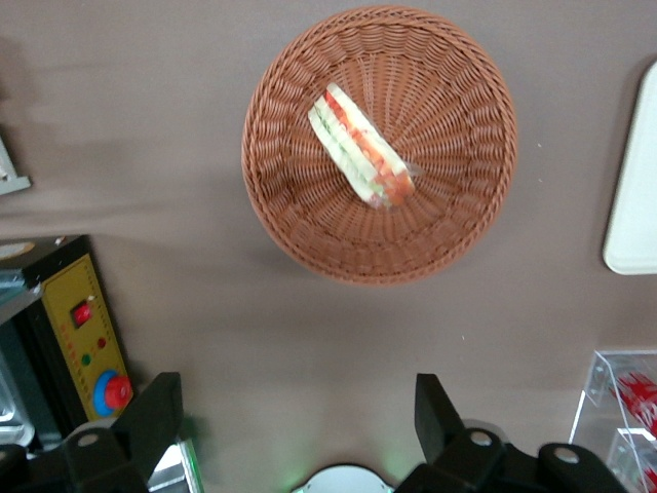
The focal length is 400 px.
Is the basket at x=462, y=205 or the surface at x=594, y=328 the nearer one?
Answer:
The basket at x=462, y=205
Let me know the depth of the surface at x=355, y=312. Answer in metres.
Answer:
0.555 m
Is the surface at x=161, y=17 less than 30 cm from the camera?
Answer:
No
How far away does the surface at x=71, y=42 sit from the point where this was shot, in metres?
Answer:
0.434 m
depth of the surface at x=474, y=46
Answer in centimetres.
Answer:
38.3 cm
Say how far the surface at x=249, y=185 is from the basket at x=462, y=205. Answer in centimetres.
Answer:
24.7 cm
